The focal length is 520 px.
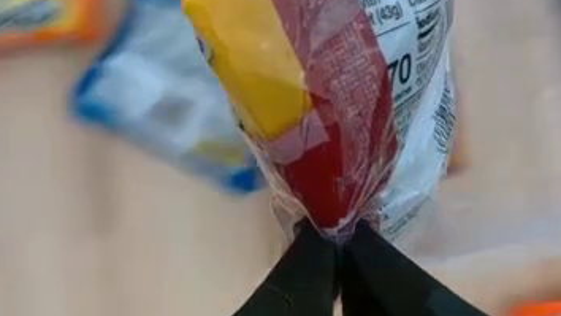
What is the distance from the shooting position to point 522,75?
0.412 metres

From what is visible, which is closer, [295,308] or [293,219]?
[295,308]

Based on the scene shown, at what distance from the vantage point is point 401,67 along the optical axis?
93 mm

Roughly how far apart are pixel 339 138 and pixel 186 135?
0.291m

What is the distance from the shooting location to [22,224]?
37.8cm

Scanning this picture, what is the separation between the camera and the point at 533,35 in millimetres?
417

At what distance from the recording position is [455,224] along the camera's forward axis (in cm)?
39.6

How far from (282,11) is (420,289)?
0.047 metres

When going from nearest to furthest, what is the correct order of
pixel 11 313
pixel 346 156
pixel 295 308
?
pixel 295 308 → pixel 346 156 → pixel 11 313

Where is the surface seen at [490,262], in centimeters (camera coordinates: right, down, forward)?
(16.3, 8.1, 39.4)

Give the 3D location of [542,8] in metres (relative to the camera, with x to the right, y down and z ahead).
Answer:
(0.219, -0.124, 0.421)

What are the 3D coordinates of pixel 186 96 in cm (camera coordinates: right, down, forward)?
(-6.7, -4.4, 36.7)

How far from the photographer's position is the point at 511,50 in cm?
41.4

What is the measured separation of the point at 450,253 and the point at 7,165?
1.116 feet

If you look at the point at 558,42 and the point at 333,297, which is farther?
the point at 558,42

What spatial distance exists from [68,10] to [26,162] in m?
0.116

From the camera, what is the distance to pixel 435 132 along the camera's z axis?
0.120 m

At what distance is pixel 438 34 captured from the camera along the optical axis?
0.324 ft

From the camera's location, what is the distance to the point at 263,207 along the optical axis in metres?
0.390

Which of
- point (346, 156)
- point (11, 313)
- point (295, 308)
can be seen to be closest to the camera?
point (295, 308)

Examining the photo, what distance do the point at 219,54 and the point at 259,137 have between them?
1.6 cm

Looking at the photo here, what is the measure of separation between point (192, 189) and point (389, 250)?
311 millimetres

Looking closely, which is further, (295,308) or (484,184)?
(484,184)
